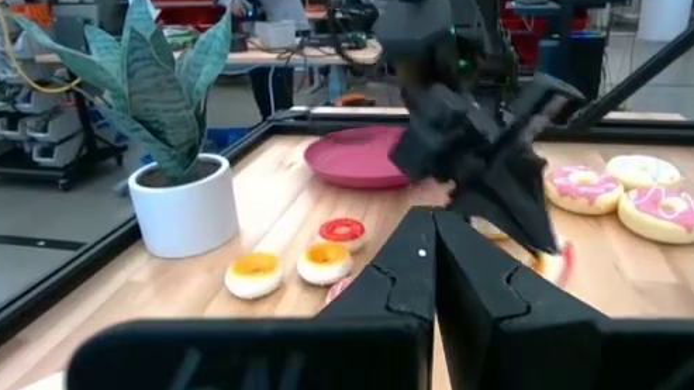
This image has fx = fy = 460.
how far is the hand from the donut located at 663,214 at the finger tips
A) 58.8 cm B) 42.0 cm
B) 42.0 cm
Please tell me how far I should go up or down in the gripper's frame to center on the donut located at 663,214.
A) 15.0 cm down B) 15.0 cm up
A) 15.0 cm down
